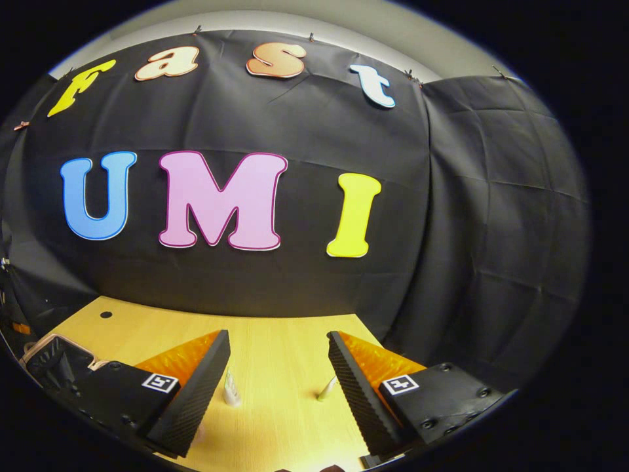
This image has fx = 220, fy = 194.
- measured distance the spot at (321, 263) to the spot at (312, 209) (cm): 20
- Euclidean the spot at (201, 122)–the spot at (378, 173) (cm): 57
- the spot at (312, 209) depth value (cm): 60
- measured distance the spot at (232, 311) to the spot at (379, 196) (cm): 66
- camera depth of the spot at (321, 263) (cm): 66
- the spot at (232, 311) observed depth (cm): 63
